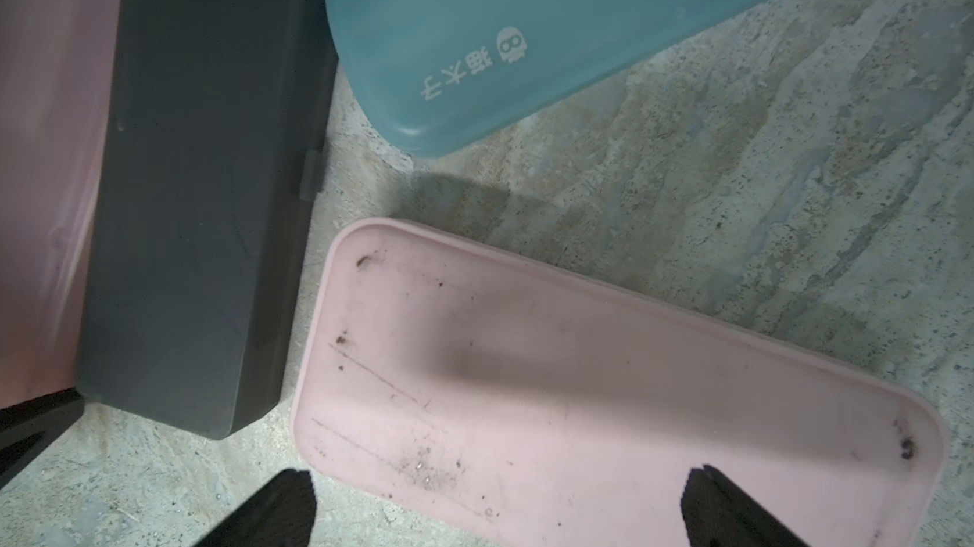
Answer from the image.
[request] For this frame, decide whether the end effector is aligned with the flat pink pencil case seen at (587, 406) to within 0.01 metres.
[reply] No
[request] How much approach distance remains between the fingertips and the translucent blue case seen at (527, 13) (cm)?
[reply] 8.9
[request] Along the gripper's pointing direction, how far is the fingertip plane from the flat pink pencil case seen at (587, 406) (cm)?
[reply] 3.0
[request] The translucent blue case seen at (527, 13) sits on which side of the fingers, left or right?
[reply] right
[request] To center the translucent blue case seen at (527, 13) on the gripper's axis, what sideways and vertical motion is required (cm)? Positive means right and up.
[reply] 1.3, 10.1
